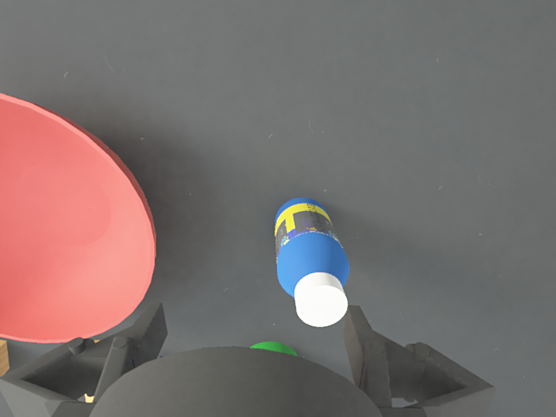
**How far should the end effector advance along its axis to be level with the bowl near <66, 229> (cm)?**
Approx. 14.4 centimetres.

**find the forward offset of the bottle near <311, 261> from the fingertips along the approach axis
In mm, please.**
Something like 63 millimetres.

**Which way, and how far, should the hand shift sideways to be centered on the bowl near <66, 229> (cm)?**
Around 18.5 centimetres left.

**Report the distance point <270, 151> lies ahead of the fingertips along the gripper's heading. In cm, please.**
Approximately 15.7 centimetres.

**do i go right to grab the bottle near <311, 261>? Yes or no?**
yes

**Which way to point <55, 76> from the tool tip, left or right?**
That's left.

